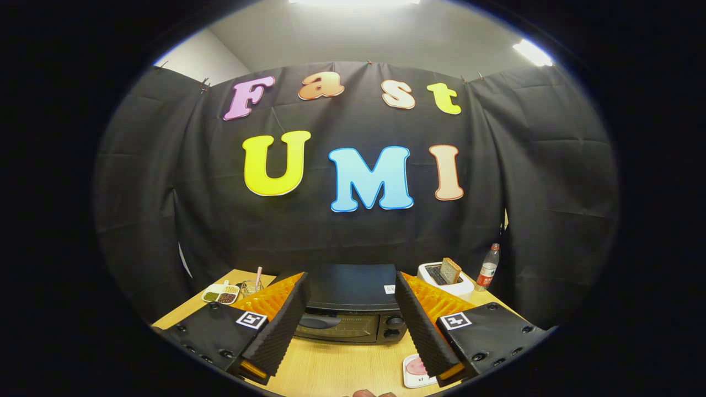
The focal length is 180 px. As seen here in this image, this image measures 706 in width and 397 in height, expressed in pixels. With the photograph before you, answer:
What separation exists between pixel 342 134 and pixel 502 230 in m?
1.05

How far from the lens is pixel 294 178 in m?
0.69

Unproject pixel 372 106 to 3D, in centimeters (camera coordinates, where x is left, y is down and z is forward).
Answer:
(-6.8, -51.0, 71.6)

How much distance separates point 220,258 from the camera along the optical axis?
67.2 centimetres

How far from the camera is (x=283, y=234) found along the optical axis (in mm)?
705

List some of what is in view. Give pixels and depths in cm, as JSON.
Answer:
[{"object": "black boxy toaster oven", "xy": [347, 309], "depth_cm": 28.1}]

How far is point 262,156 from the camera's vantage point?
2.214ft

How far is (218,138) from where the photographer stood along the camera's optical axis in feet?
2.09

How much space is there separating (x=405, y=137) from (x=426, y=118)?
189 millimetres

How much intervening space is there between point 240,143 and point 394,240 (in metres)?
0.87

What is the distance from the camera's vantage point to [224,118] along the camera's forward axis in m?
0.63

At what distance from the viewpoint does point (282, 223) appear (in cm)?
70.3

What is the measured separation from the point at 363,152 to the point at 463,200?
549mm

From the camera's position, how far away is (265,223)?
695 millimetres

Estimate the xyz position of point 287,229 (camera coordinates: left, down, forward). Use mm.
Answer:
(301, 135, 705)
